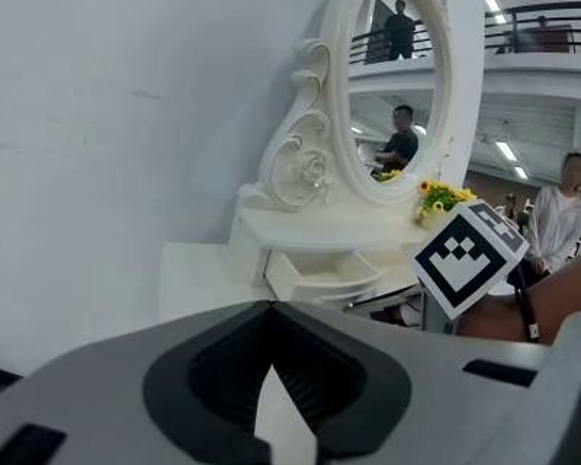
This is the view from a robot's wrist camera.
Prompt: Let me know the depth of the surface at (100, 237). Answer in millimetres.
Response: 350 millimetres

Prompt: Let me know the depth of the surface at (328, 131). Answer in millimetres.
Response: 386 millimetres

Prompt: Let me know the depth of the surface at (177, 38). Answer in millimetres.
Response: 267 millimetres

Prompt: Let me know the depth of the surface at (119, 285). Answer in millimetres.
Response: 394 millimetres

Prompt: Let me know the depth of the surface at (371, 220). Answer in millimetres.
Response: 555 millimetres

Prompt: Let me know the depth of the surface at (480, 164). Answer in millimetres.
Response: 4940 millimetres

